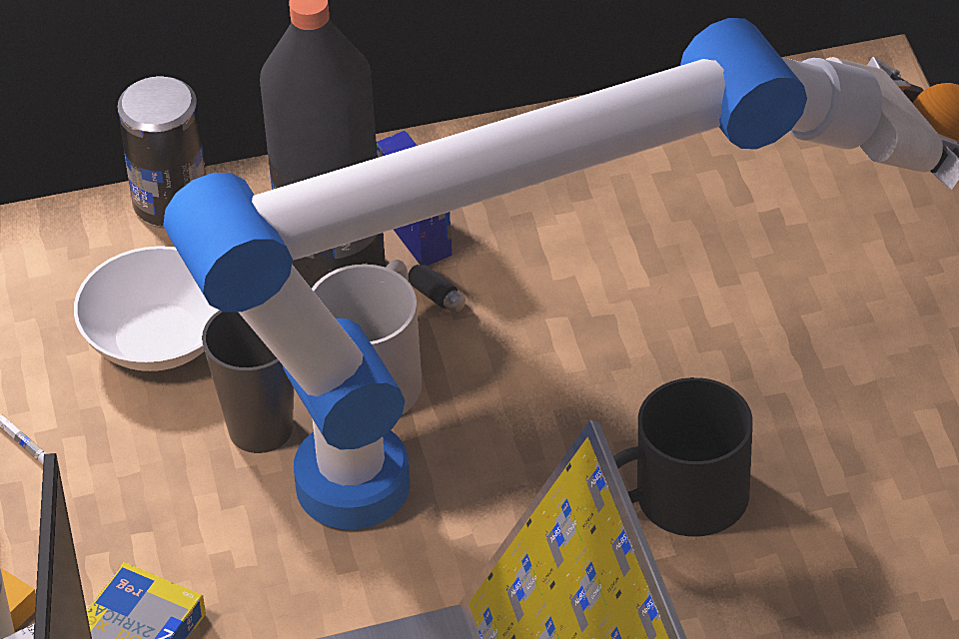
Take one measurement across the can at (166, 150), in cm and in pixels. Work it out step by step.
True size ≈ 6.5 cm
Edge pixels: (125, 156), (202, 145)
Size in pixels = sqrt((202 - 125)^2 + (156 - 145)^2) = 78 px
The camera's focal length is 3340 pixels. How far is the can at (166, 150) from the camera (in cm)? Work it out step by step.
Distance = focal length * true size / size in pixels = 3340 * 6.5 / 78 = 278.3 cm
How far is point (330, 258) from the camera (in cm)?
273.0
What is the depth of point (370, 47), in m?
3.122
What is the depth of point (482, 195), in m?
2.450
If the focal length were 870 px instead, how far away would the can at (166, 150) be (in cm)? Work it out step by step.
Distance = focal length * true size / size in pixels = 870 * 6.5 / 78 = 72.5 cm
